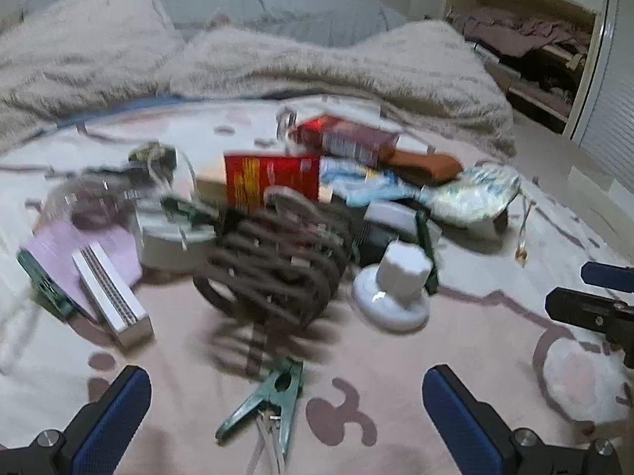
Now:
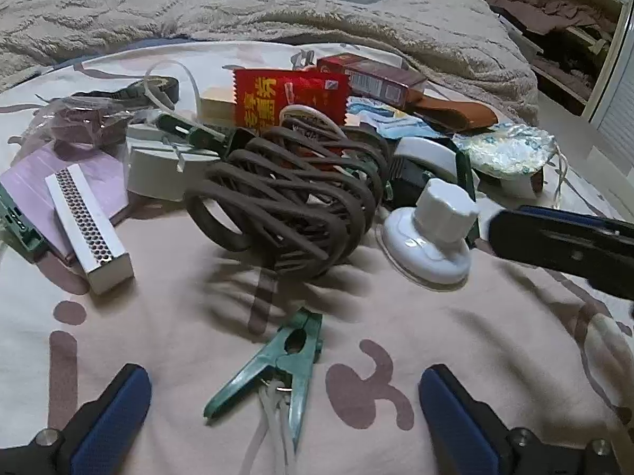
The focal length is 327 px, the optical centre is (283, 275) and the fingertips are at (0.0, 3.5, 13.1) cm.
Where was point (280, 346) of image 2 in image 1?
[271, 385]
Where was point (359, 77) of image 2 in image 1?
[336, 139]
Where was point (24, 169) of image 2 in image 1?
[49, 240]
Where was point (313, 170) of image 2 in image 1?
[289, 249]
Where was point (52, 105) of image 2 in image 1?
[70, 184]
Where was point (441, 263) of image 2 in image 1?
[399, 313]
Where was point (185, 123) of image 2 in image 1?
[185, 203]
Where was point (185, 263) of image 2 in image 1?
[194, 322]
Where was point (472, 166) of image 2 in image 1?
[435, 220]
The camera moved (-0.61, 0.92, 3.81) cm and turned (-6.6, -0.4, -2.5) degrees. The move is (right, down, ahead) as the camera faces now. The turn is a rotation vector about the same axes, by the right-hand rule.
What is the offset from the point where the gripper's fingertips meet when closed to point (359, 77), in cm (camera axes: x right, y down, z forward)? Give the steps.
Same point in image 1: (336, 139)
Lens distortion: too large to triangulate
Estimated depth ≈ 23.2 cm
Right of the camera ≈ 6.4 cm
Down from the camera ≈ -16.7 cm
From the fingertips = (right, down, depth) − fingertips = (6.4, -16.7, 23.2) − (0.0, 3.5, 13.1) = (6.4, -20.2, 10.1) cm
If I closed now, would that point be between the fingertips? no
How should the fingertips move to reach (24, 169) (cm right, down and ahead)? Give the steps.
Same point in image 1: (49, 240)
Lens distortion: too large to triangulate
Estimated depth ≈ 14.4 cm
Right of the camera ≈ -15.8 cm
Down from the camera ≈ -6.4 cm
From the fingertips = (right, down, depth) − fingertips = (-15.8, -6.4, 14.4) − (0.0, 3.5, 13.1) = (-15.8, -9.9, 1.3) cm
If I closed now, would that point be between the fingertips? no
